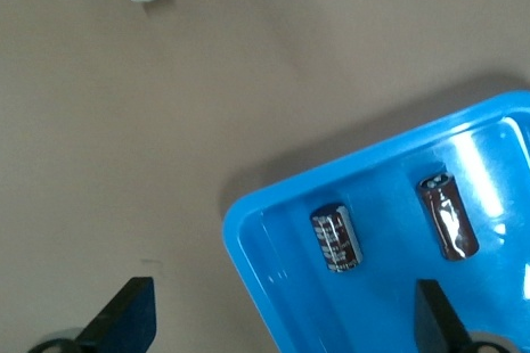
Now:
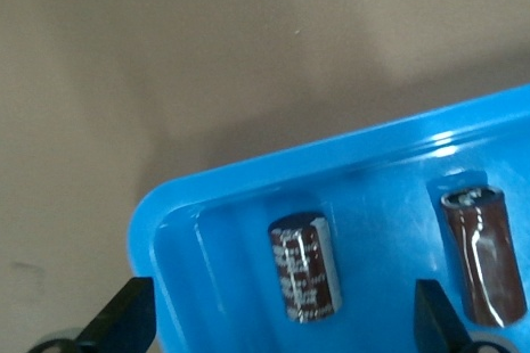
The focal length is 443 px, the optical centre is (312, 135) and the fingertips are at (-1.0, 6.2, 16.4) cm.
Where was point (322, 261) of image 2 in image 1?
[347, 233]
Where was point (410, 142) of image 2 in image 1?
[391, 155]
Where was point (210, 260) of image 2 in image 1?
[273, 242]
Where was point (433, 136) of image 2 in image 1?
[406, 147]
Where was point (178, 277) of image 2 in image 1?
[257, 256]
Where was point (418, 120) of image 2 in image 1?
[394, 140]
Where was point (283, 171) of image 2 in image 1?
[315, 182]
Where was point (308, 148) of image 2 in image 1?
[328, 166]
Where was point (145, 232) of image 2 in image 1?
[233, 230]
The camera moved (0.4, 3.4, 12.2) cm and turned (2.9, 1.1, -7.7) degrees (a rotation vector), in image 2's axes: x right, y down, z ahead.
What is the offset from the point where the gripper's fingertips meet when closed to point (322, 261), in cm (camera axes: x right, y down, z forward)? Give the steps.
In image 1: (347, 233)
Lens distortion: small
With the camera's turn undone = (347, 233) rotated by (-2.9, -1.1, 7.7) degrees = (324, 260)
Shift in x = 324 − 322 = 2 px, too small to triangulate
Estimated depth ≈ 21.0 cm
Right of the camera = (x − centre x) × depth / focal length = (322 − 312) × 21.0 / 443 = 0.5 cm
Down from the camera = (y − centre y) × depth / focal length = (261 − 135) × 21.0 / 443 = 6.0 cm
From the fingertips = (right, down, depth) − fingertips = (0.5, 6.0, 21.0) − (-1.0, 6.2, 16.4) = (1.5, -0.2, 4.6) cm
Between the fingers? no
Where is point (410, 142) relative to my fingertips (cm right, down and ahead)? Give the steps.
In image 1: (391, 155)
Lens distortion: small
With the camera's turn undone = (391, 155) rotated by (-2.9, -1.1, 7.7) degrees = (378, 187)
Shift in y = 187 − 142 = 45 px
Pixels from centre = 187 − 135 = 52 px
Depth = (focal length × move down − pixels from centre × move ahead) / shift = (443 × 3.4 − 52 × 12.2) / 45 = (1506.2 − 634.4) / 45 = 871.8 / 45 = 19.4 cm
Right of the camera = (x − centre x) × depth / focal length = (410 − 312) × 19.4 / 443 = 4.3 cm
Down from the camera = (y − centre y) × depth / focal length = (142 − 135) × 19.4 / 443 = 0.3 cm
From the fingertips = (right, down, depth) − fingertips = (4.3, 0.3, 19.4) − (-1.0, 6.2, 16.4) = (5.3, -5.9, 3.0) cm
Between the fingers? no
